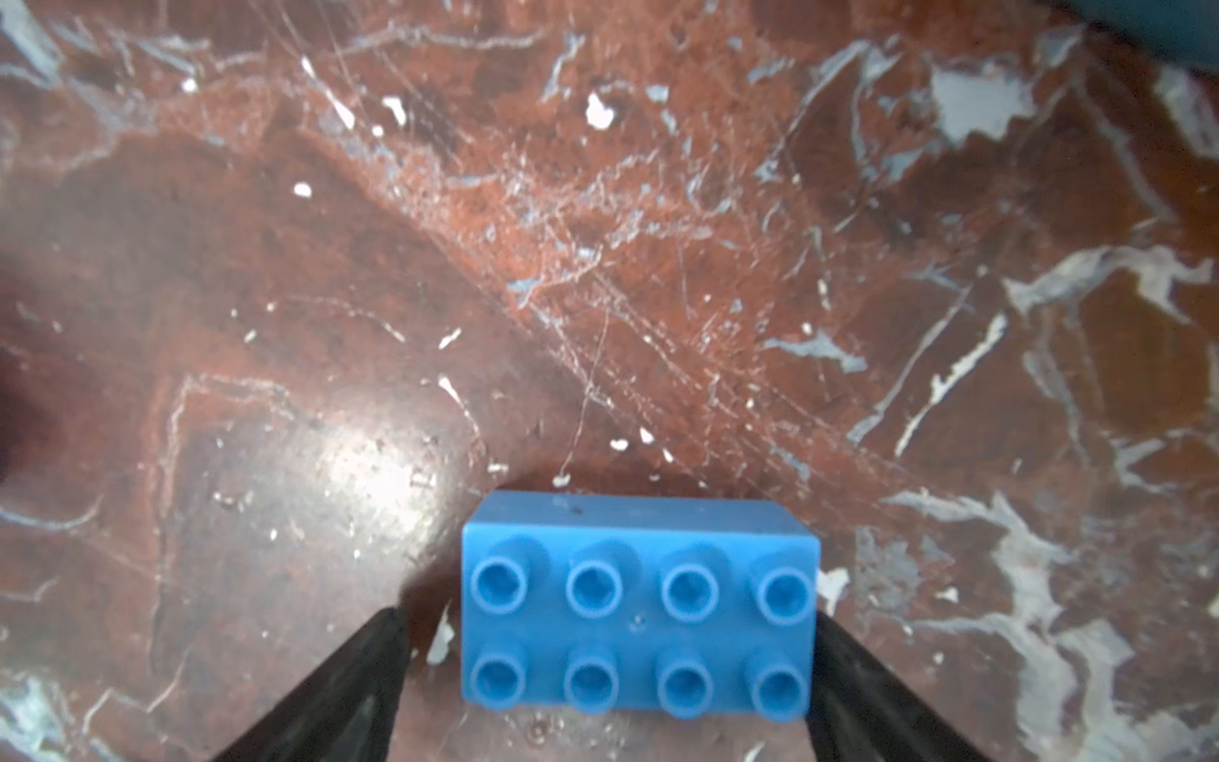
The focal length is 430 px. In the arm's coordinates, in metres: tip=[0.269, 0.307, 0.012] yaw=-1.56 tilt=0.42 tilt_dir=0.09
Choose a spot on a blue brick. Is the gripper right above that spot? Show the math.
Blue brick: at (632, 601)
Spot straight below the gripper: (588, 629)
Offset right in the image ≈ 0.008 m
Offset up in the image ≈ 0.015 m
Image right, in the arm's axes = (cos(yaw), sin(yaw)) = (cos(-1.56), sin(-1.56)) = (0.011, -1.000)
Image up, in the arm's axes = (-sin(yaw), cos(yaw)) = (1.000, 0.011)
Move = offset right × image right + offset up × image up = 0.008 × (0.011, -1.000) + 0.015 × (1.000, 0.011) = (0.015, -0.008) m
Target = tip + move = (0.269, 0.307) + (0.015, -0.008) = (0.284, 0.299) m
Distance to move = √(0.015² + (-0.008)²) = 0.017 m
Lined up (within 0.02 m)? 0.017 < 0.02, so yes
